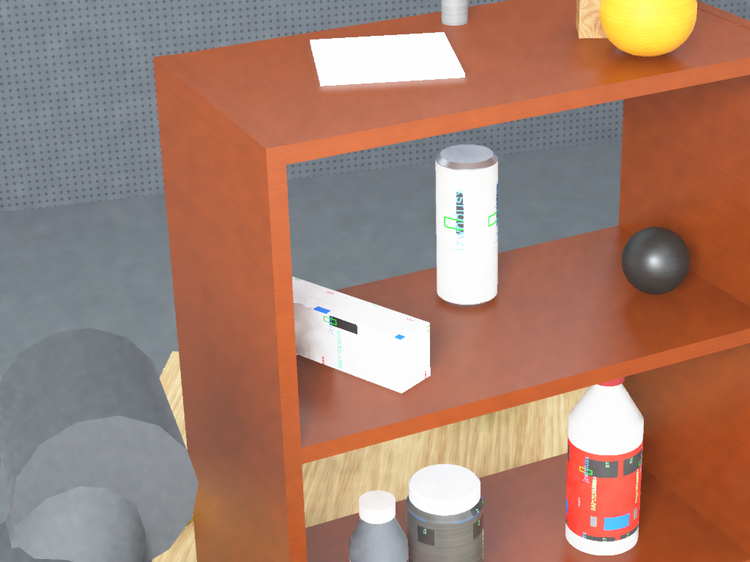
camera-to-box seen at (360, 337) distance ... 1.31 meters.
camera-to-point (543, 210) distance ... 4.19 meters.
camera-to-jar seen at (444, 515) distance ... 1.36 meters.
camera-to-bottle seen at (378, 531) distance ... 1.35 meters.
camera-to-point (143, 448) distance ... 0.94 meters.
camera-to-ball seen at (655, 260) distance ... 1.41 meters.
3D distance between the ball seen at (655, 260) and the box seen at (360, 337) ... 0.28 meters.
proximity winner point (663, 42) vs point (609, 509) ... Point (663, 42).
